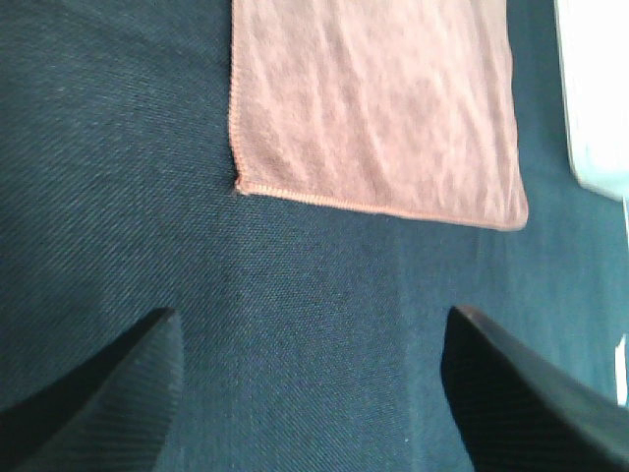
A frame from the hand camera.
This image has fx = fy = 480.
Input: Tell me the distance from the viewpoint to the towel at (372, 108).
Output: 31.6 cm
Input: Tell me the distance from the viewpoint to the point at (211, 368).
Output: 21.3 cm
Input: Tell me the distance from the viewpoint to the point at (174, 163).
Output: 21.1 cm
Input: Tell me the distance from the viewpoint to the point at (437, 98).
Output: 37.6 cm
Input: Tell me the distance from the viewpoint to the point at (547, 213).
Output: 51.7 cm
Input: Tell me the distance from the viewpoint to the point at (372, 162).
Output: 31.0 cm
